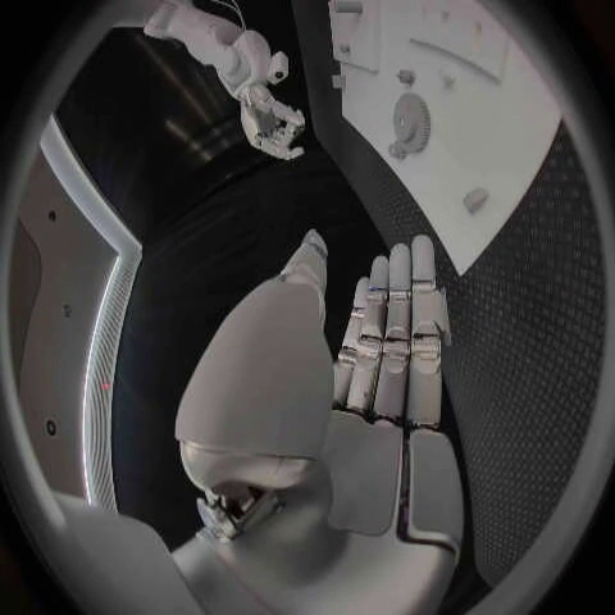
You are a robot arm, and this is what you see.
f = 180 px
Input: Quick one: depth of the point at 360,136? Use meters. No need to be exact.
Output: about 0.29 m
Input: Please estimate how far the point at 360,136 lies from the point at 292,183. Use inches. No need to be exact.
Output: about 43 in
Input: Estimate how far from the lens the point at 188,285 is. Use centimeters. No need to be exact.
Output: about 101 cm
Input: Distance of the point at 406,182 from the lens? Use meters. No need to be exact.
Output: about 0.21 m
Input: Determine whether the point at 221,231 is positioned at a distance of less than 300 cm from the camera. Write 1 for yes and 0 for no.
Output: 1
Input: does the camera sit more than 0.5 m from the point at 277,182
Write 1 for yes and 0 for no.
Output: 1
